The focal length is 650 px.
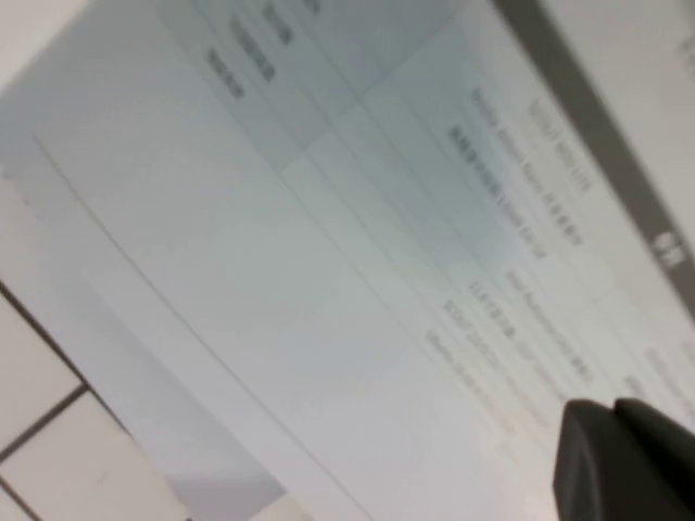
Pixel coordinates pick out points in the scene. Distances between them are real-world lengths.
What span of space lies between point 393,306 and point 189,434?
0.068 m

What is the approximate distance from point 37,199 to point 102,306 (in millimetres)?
31

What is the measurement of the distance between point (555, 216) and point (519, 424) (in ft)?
0.175

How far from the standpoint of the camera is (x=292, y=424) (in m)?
0.169

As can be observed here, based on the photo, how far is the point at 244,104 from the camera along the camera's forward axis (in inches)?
5.92

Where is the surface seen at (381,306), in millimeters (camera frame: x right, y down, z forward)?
(11, 9, 158)

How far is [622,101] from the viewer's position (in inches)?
5.74

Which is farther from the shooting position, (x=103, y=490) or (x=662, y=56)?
(x=103, y=490)

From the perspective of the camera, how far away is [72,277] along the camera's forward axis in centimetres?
16.8

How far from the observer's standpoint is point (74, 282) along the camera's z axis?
16.8 cm

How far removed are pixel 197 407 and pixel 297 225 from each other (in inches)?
2.35

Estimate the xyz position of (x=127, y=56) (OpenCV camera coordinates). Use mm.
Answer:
(-48, -48, 149)

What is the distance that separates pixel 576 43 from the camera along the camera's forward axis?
14.3 centimetres

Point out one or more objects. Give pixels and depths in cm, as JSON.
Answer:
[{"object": "page", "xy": [326, 271], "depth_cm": 15.9}]

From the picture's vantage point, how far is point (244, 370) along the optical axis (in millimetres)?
165

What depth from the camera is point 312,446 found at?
17.0 cm
